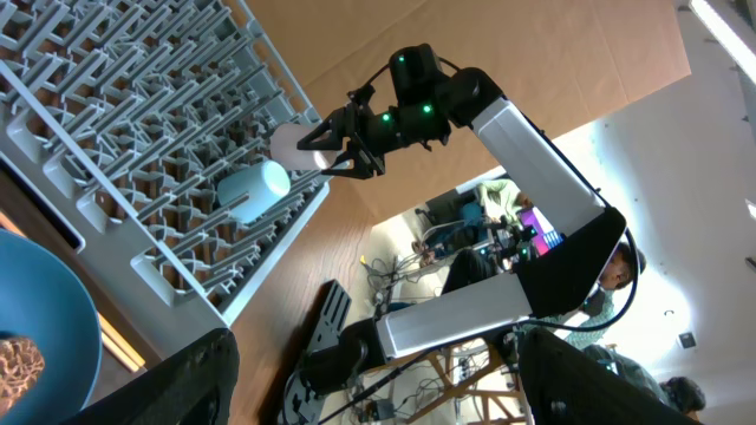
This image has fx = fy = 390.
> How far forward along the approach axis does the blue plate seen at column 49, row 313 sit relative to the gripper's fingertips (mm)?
186
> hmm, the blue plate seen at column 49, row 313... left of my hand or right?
left
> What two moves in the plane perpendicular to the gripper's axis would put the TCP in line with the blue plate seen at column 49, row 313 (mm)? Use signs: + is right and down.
[-288, 151]
